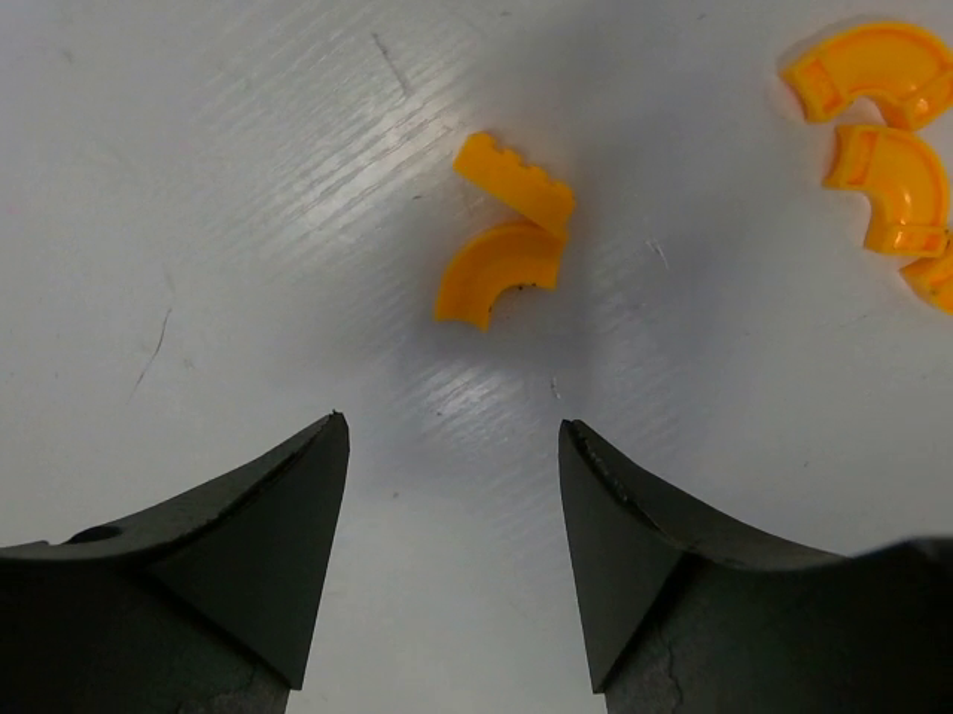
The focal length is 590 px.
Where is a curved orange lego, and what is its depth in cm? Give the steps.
Position in the image: (882, 162)
Edge pixels: (884, 253), (890, 130)
Apparent span = sqrt((890 - 884)^2 + (253 - 130)^2) = 123 px
Real span: about 3.1 cm
Depth = focal length * real span / apparent span = 590 * 3.1 / 123 = 14.9 cm
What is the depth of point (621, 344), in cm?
17.5
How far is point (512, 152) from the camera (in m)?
0.148
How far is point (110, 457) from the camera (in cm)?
19.8
